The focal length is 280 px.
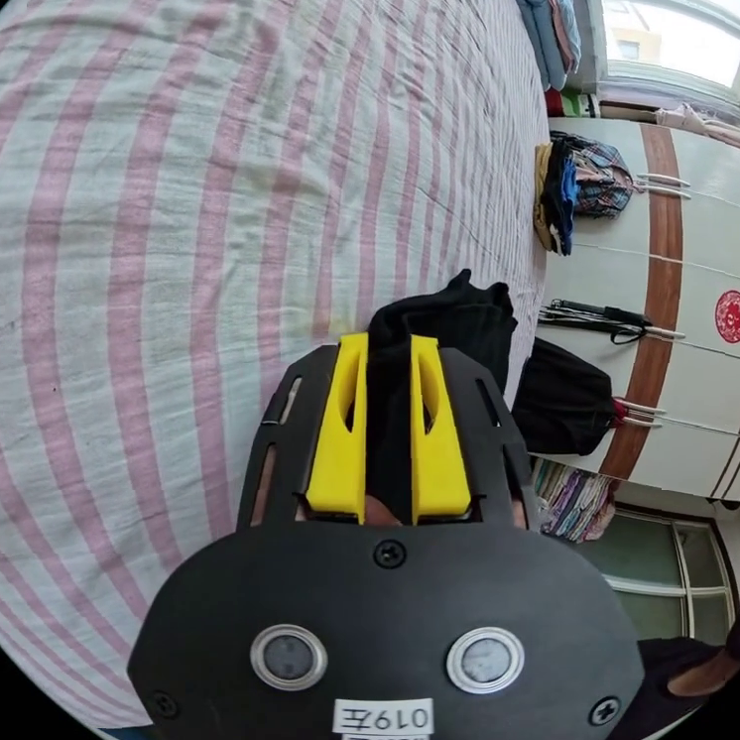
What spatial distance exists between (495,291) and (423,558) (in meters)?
0.48

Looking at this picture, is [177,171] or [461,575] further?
[177,171]

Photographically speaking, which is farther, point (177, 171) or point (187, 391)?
point (187, 391)

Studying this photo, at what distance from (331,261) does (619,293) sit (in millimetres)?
2000

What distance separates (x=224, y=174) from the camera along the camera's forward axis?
103 mm

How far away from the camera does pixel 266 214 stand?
12.9 cm

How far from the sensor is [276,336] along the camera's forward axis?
6.13 inches

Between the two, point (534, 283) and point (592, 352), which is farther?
point (592, 352)

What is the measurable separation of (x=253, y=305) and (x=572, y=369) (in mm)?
1857

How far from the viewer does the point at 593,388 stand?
1.42 metres

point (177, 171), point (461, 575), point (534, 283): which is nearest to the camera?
point (461, 575)

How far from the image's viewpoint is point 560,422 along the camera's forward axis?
151.9cm

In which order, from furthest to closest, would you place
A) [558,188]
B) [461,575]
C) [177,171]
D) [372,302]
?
[558,188] > [372,302] > [177,171] > [461,575]

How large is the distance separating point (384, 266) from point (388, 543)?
0.644 ft

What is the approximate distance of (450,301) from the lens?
278 millimetres

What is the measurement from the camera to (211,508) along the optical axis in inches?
5.65

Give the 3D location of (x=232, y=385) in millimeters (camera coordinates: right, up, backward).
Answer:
(-73, -9, -140)

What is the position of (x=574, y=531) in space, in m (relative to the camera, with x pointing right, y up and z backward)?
(1.685, -1.416, -1.766)

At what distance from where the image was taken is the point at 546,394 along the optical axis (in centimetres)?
156.8

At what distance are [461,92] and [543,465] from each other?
2.38m

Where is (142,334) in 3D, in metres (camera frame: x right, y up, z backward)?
(-0.098, 0.012, -0.097)

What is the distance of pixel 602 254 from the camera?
1311 millimetres

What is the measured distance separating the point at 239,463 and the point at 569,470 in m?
2.39
